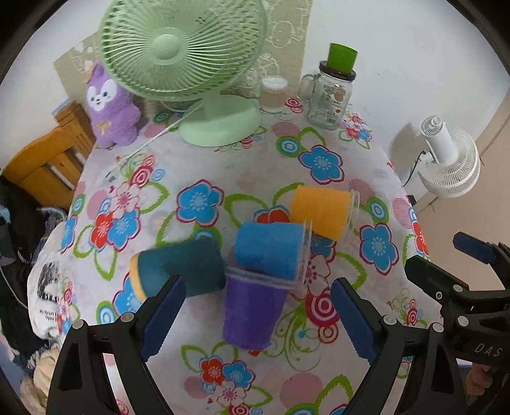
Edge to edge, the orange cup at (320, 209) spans 7 centimeters.
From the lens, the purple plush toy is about 26 centimeters away.
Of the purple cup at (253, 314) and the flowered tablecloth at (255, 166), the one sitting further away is the flowered tablecloth.
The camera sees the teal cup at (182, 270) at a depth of 20 centimeters.
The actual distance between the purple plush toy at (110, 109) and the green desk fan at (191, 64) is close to 25 centimeters.
